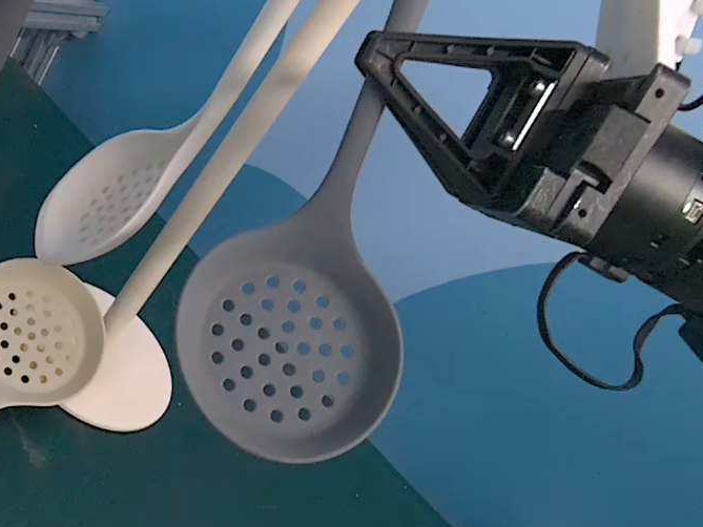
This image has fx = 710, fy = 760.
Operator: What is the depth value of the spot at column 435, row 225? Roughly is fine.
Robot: About 71 centimetres.
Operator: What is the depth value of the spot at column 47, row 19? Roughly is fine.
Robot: About 65 centimetres.
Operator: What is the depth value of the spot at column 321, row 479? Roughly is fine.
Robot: About 61 centimetres.
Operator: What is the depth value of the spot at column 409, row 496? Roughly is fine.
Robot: About 69 centimetres.
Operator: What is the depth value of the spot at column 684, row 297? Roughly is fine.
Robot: About 35 centimetres.
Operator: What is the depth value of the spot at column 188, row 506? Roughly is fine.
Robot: About 47 centimetres.
